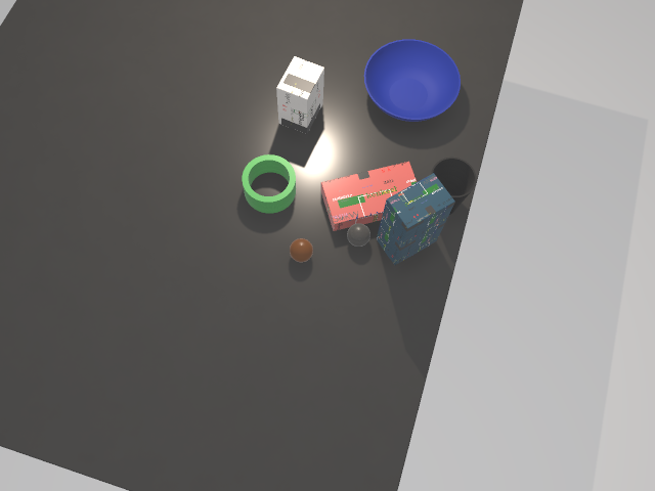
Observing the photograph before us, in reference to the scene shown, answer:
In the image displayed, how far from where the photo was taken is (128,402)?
1.107m

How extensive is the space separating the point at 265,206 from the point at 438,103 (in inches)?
16.29

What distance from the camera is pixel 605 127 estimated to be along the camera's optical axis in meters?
2.464

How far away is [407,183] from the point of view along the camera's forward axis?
1.237 m

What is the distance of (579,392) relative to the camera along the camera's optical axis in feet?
6.854

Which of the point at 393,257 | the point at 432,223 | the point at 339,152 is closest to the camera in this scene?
the point at 432,223

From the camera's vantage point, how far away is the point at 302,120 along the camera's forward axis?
127.2cm

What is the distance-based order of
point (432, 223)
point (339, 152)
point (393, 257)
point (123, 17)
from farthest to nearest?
point (123, 17) > point (339, 152) > point (393, 257) > point (432, 223)

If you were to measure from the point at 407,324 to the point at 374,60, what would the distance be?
536 mm

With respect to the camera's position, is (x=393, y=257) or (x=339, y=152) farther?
(x=339, y=152)

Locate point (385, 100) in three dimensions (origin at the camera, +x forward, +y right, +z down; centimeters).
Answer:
(134.1, 11.7, -29.3)

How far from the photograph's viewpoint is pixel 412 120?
1272 millimetres

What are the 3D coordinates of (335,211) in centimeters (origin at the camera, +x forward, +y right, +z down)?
(121.1, 1.4, -6.3)

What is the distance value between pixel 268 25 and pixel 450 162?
0.519m

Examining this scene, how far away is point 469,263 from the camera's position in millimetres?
2242

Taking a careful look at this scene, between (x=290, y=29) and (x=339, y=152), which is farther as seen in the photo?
(x=290, y=29)

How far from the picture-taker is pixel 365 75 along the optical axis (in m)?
1.304

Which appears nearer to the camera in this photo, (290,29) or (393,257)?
(393,257)

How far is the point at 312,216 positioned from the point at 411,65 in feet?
1.289

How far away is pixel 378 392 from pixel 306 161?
0.462m

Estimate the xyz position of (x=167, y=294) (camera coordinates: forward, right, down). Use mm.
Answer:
(1180, -285, 86)

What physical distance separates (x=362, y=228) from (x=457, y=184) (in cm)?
20.3

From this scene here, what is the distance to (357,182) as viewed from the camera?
1235mm
